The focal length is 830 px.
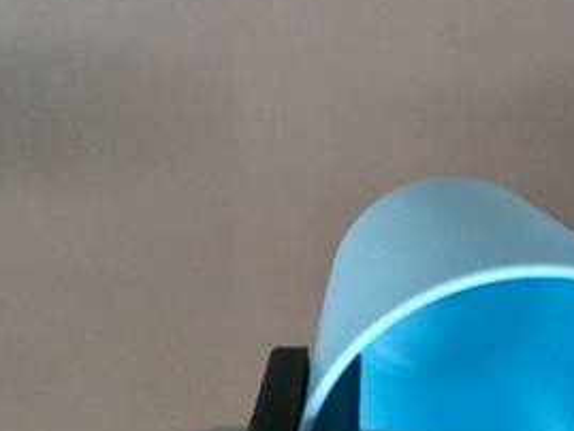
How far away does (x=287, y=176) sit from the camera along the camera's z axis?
456 mm

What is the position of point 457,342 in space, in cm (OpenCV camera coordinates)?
(4.4, 3.2, 21.2)

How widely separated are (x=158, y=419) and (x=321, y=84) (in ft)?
0.759

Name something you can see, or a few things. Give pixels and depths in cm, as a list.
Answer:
- sky-blue cup (530,385): 19.8 cm

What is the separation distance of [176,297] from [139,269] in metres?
0.026

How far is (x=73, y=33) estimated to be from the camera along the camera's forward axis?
0.433m

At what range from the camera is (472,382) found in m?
0.208

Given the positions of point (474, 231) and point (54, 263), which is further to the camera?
point (54, 263)

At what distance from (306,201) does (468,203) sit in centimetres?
28.8

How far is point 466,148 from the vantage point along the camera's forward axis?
1.447 feet

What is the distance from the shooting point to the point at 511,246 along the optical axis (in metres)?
0.137

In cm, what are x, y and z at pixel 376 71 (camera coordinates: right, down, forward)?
(4.7, -7.6, 42.8)

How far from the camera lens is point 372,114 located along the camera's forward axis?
43.8 cm

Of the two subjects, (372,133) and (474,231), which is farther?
(372,133)

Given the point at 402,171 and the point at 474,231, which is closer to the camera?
the point at 474,231

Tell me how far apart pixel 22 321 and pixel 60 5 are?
189 mm

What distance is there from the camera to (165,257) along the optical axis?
18.95 inches

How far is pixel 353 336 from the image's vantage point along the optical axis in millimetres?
130
